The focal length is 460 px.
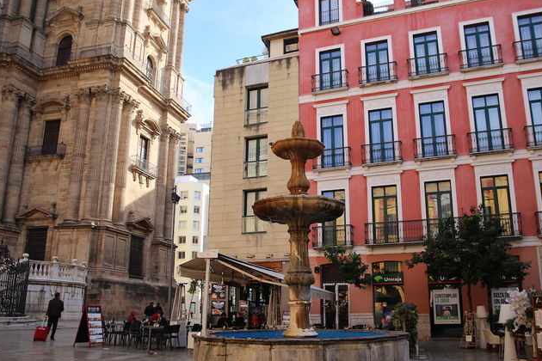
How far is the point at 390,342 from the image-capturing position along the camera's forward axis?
687cm

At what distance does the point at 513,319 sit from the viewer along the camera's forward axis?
10662 mm

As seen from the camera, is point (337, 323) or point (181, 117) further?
point (181, 117)

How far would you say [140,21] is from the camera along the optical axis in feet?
116

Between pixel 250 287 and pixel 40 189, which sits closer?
pixel 250 287

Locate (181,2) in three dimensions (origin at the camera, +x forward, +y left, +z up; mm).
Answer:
(42160, 7967, 15915)

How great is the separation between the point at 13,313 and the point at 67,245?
8225mm

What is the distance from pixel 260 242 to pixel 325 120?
24.0 ft

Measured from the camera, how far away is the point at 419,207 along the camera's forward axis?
2105 cm

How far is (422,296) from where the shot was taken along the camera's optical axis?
782 inches

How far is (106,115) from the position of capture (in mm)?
30963

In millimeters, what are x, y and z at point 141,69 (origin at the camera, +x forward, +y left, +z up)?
(34633, 9458, 8156)

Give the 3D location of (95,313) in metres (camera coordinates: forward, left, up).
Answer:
(16.13, 6.07, -4.63)

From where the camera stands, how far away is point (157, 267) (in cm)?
3454

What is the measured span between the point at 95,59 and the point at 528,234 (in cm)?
2789

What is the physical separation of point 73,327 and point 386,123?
18.3m

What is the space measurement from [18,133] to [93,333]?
21340 millimetres

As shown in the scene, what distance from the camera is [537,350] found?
926 centimetres

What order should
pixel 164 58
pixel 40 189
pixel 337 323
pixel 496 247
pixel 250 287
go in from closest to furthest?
pixel 496 247
pixel 337 323
pixel 250 287
pixel 40 189
pixel 164 58

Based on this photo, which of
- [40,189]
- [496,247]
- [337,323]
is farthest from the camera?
[40,189]

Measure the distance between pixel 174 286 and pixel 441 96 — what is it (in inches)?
1079

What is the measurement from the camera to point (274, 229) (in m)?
24.1

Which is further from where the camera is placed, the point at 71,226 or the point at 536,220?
the point at 71,226
